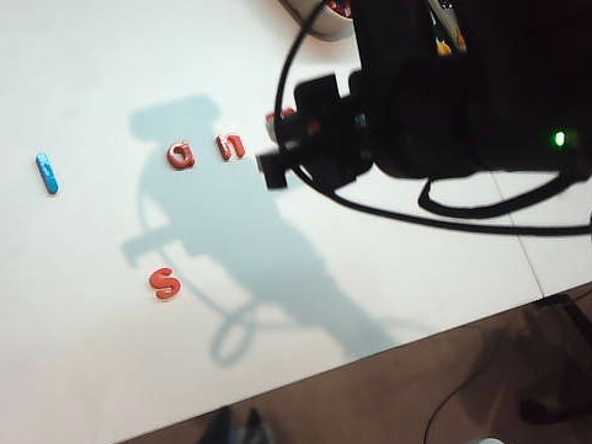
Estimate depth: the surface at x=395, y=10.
26.8 centimetres.
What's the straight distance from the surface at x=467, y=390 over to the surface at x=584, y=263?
95.0 centimetres.
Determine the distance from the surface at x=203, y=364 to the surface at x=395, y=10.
29.3 centimetres.
